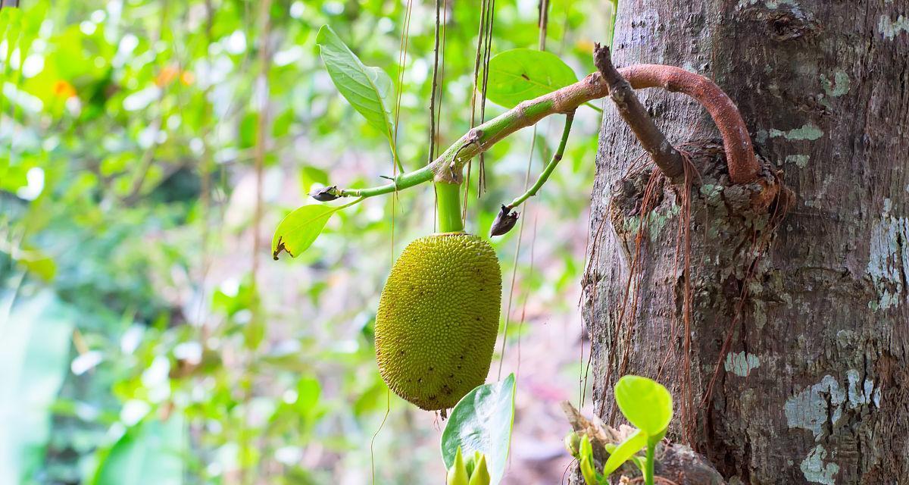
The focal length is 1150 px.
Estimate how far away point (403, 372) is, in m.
1.24
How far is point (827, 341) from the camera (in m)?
1.13
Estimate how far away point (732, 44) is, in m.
1.16
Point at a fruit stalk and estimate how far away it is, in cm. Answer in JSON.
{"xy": [548, 166], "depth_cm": 122.8}
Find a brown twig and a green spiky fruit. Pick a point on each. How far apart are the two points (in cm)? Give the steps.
Brown twig: pixel (637, 116), depth ≈ 104.2 cm
Green spiky fruit: pixel (439, 320), depth ≈ 120.9 cm
Difference across the image ≈ 26.8 cm
Depth difference = 120.9 − 104.2 = 16.7 cm
Total distance = √(difference across the image² + depth difference²) = √(26.8² + 16.7²) = 31.6 cm
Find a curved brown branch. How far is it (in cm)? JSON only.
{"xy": [713, 105], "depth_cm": 107.7}
